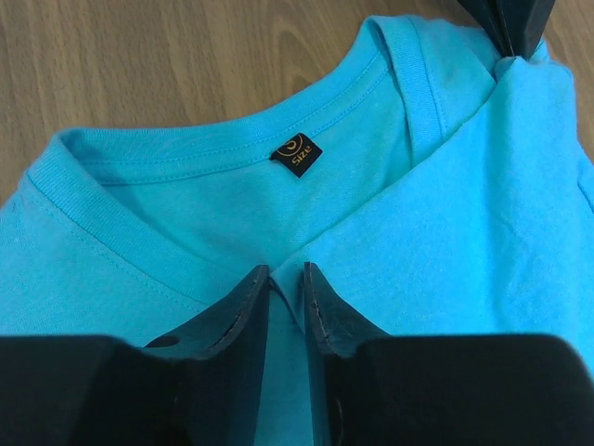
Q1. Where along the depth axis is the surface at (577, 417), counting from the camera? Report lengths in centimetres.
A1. ~2.9 centimetres

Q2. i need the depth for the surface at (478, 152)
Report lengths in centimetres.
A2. ~17.4 centimetres

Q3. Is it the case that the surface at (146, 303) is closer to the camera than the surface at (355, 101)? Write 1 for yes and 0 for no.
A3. 1

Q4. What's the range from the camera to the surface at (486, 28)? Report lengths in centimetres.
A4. ~18.9 centimetres

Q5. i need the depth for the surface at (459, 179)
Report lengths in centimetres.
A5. ~17.0 centimetres

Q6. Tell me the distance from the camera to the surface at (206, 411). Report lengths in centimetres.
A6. ~6.9 centimetres

